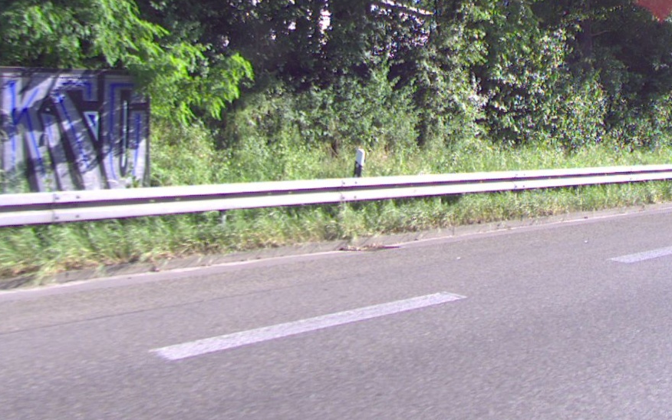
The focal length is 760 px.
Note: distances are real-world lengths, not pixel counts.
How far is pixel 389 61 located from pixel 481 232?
7184 mm

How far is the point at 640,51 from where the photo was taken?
2381 cm

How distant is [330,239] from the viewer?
1009cm

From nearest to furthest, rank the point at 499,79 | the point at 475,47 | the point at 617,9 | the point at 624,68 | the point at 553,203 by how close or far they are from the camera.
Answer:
the point at 553,203, the point at 475,47, the point at 499,79, the point at 624,68, the point at 617,9

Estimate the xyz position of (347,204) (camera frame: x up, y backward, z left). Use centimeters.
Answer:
(8, -1068, -16)

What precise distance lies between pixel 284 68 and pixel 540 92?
724 cm

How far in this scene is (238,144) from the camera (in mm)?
13328

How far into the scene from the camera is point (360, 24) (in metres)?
15.1

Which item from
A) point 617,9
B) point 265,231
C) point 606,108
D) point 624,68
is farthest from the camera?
point 617,9

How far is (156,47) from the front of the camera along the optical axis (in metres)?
11.0

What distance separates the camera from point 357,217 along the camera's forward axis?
34.7 ft

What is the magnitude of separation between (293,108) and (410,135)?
312cm

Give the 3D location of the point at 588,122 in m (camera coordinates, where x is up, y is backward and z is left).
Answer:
(2.28, -20.36, -6.75)

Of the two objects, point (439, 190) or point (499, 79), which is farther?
point (499, 79)

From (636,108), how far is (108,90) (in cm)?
1642

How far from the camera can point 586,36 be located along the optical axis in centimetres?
2168

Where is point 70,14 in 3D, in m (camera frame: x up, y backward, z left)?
(2.53, -10.06, 3.58)

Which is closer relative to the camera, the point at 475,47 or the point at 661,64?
the point at 475,47

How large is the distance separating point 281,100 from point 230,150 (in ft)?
6.95

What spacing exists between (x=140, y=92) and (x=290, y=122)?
378 centimetres

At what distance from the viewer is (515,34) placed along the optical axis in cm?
1842

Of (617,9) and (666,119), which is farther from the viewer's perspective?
(617,9)

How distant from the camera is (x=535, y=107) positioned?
63.6 feet
